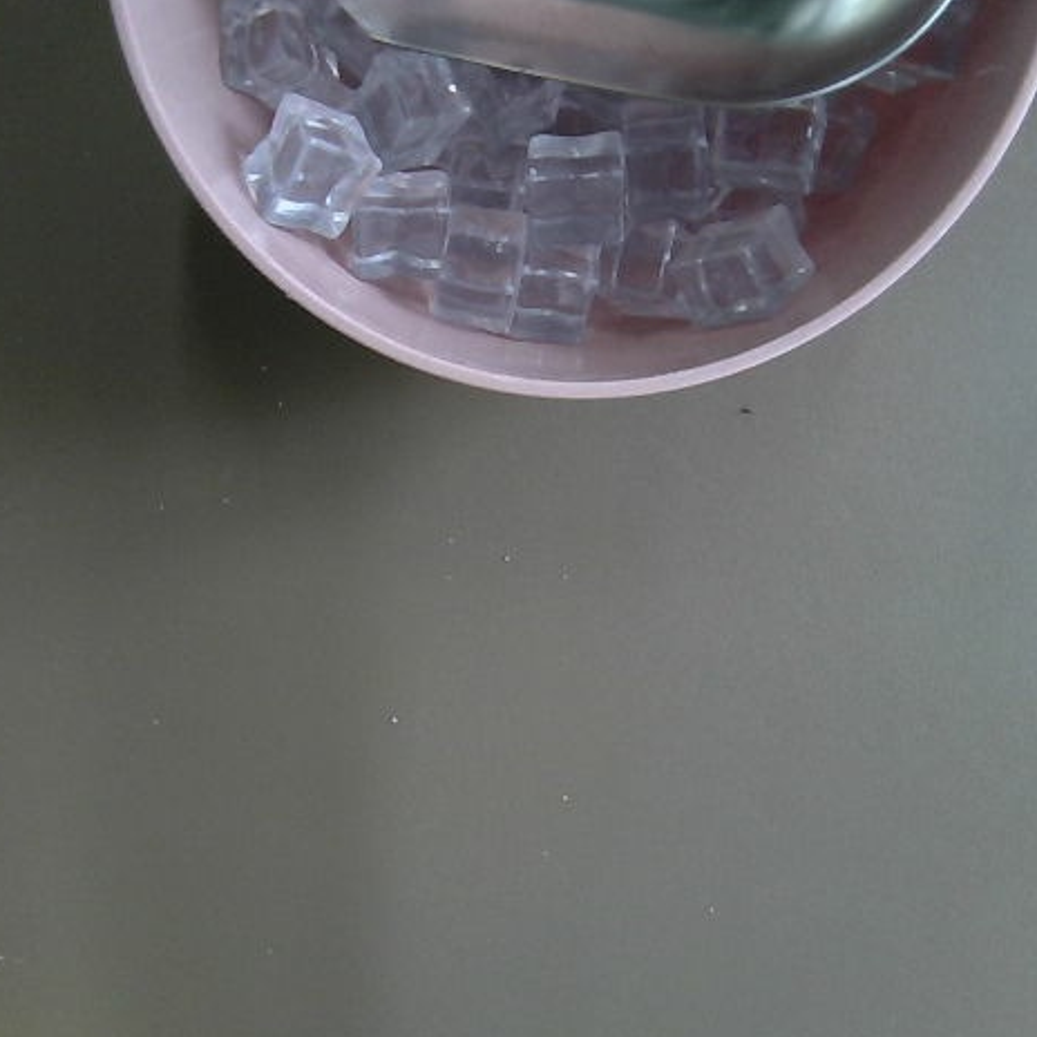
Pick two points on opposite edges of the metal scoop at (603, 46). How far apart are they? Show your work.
Actual span ≈ 11.0 cm
Endpoints: (407, 46), (906, 46)
Apparent span = 906 − 407 = 499 px
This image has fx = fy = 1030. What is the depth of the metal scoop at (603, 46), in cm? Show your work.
Depth = focal length × actual span ÷ apparent span = 1030 × 11.0 ÷ 499 = 22.7 cm
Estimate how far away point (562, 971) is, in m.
0.34
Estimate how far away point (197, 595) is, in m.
0.33
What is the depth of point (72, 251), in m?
0.32
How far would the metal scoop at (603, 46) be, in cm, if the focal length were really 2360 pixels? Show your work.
Depth = focal length × actual span ÷ apparent span = 2360 × 11.0 ÷ 499 = 52.0 cm
